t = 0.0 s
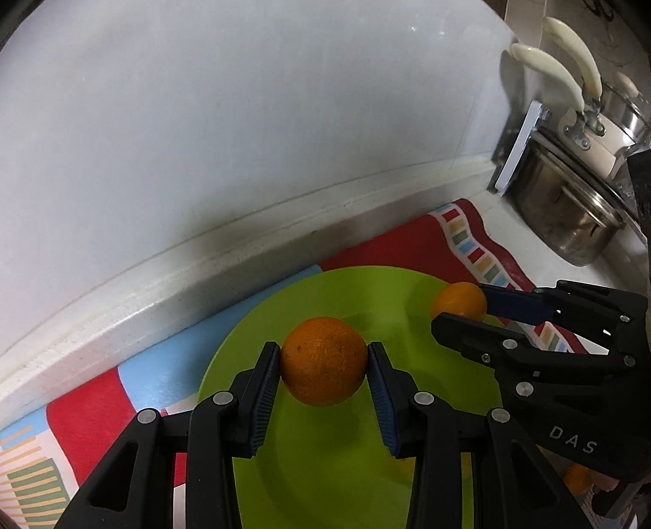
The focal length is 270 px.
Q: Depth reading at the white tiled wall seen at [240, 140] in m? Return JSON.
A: {"estimate_m": 0.115}
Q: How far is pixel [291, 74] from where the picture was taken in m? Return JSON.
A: {"estimate_m": 0.104}
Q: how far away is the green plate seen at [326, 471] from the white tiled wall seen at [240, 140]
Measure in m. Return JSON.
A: {"estimate_m": 0.176}
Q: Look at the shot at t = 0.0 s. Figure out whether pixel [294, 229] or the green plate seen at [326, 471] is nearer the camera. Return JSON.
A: {"estimate": "green plate seen at [326, 471]"}
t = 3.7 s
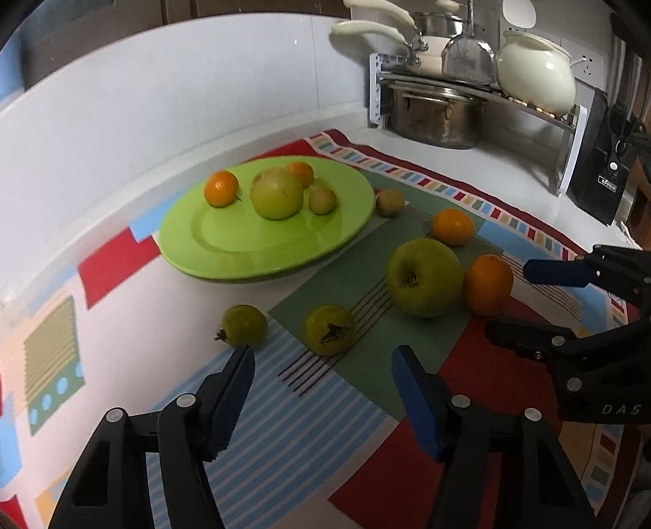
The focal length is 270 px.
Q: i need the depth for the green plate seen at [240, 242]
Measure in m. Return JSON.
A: {"estimate_m": 0.225}
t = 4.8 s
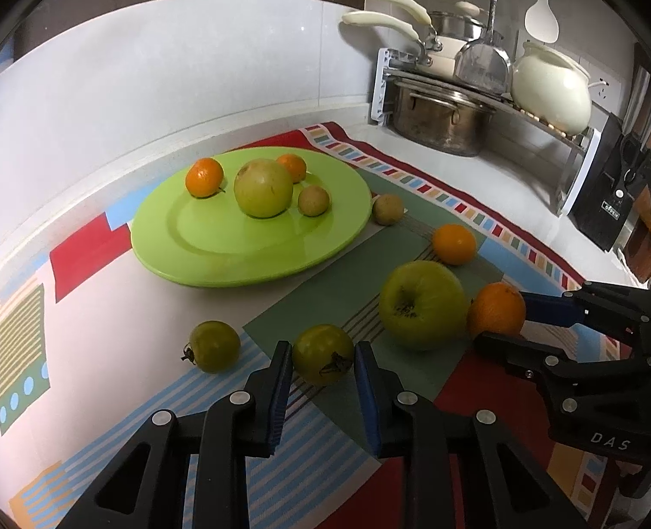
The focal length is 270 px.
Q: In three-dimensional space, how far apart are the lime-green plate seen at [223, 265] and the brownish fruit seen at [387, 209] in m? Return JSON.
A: {"estimate_m": 0.139}
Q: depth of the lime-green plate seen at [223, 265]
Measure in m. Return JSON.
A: {"estimate_m": 0.167}
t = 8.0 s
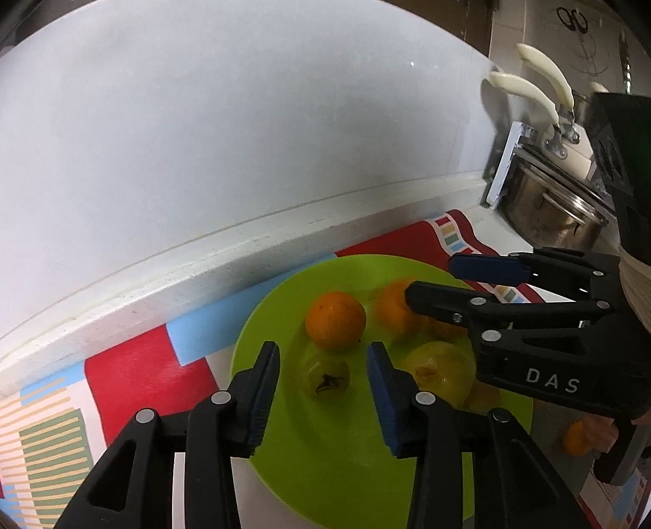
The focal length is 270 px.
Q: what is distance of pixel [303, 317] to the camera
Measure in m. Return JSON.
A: {"estimate_m": 0.190}
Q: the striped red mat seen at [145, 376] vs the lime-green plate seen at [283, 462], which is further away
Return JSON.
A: {"estimate": "striped red mat"}
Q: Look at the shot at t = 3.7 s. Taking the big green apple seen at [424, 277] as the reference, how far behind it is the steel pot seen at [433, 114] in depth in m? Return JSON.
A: {"estimate_m": 0.239}
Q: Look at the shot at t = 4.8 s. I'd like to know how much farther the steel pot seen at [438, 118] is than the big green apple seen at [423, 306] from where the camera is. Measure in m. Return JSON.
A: {"estimate_m": 0.242}
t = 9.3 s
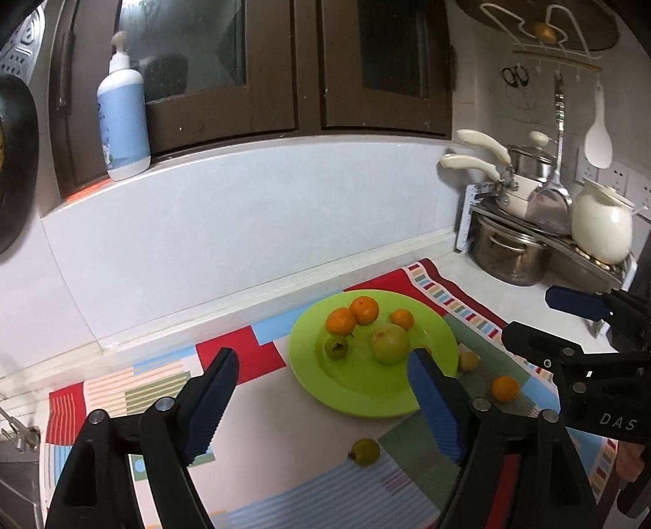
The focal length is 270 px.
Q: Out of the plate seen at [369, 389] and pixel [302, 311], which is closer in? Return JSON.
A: {"estimate": "plate seen at [369, 389]"}
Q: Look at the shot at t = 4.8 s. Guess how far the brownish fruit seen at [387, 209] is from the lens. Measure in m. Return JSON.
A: {"estimate_m": 0.217}
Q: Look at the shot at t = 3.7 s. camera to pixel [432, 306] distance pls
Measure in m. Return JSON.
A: {"estimate_m": 0.142}
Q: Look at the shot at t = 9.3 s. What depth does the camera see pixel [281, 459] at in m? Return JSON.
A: {"estimate_m": 0.205}
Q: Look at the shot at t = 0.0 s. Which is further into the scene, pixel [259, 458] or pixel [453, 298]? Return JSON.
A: {"estimate": "pixel [453, 298]"}
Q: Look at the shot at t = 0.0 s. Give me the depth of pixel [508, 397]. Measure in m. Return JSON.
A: {"estimate_m": 0.068}
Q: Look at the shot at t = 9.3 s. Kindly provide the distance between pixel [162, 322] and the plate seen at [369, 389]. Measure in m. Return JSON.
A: {"estimate_m": 0.284}
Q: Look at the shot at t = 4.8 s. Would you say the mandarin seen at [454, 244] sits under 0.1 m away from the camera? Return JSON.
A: {"estimate": false}
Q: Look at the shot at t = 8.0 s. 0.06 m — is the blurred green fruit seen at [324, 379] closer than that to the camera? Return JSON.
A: {"estimate": false}
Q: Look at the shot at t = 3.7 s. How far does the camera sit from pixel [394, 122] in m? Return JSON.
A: {"estimate_m": 0.457}
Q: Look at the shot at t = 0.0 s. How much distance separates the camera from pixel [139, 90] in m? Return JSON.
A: {"estimate_m": 0.067}
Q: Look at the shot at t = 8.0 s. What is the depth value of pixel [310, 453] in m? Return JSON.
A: {"estimate_m": 0.121}
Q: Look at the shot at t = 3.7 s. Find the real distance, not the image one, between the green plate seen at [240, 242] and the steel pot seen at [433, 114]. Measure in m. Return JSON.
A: {"estimate_m": 0.392}
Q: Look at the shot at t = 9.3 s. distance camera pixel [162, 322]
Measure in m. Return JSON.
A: {"estimate_m": 0.307}
